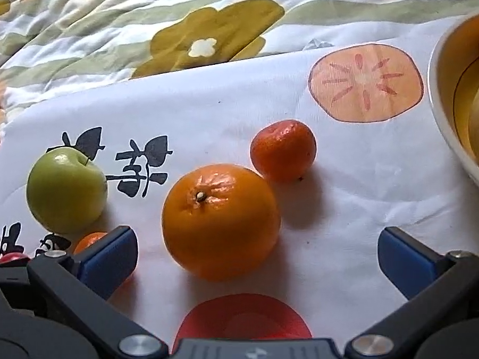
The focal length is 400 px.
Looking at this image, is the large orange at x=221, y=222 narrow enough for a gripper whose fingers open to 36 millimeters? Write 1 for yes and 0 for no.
0
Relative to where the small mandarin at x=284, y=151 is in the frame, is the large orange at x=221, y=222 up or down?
down
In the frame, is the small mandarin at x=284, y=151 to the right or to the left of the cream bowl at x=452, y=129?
left
